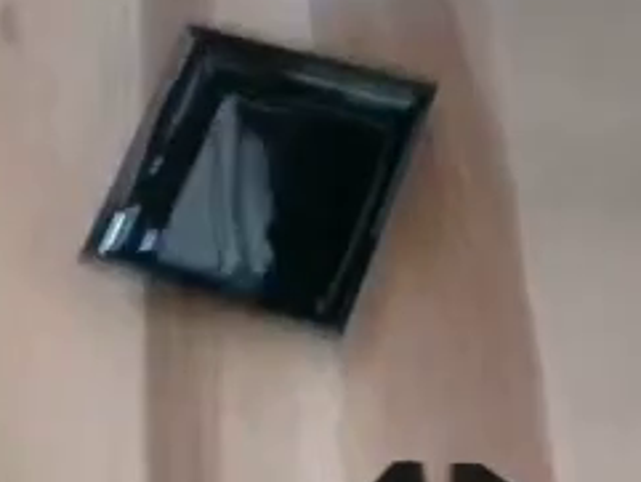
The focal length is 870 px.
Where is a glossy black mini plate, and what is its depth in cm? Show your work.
Position in the image: (246, 211)
Edges: (140, 132), (389, 210)
Apparent size = √((389 − 140)² + (210 − 132)²) = 261 px
True size ≈ 6.5 cm
Distance from the camera = focal length × true size / apparent size = 870 × 6.5 / 261 = 21.7 cm
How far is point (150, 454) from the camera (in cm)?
19.3
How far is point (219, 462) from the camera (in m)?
0.191
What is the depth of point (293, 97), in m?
0.209
